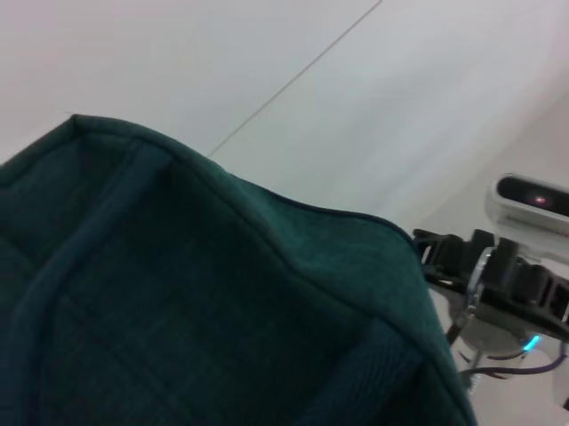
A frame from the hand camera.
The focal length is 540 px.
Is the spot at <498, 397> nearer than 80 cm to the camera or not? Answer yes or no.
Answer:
No.
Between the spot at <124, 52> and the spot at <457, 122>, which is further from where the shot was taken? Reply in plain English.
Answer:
My answer is the spot at <457, 122>.
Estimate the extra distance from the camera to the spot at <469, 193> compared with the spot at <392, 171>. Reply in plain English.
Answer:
That's about 53.4 cm.
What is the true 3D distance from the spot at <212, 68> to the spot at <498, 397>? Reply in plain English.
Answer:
They're about 135.4 cm apart.
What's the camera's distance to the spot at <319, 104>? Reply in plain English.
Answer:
The camera is 70.8 cm from the spot at <319, 104>.
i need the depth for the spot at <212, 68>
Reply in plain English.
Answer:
Estimated at 52.9 cm.
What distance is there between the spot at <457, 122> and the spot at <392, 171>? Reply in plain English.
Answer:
About 17.1 cm, straight-line.
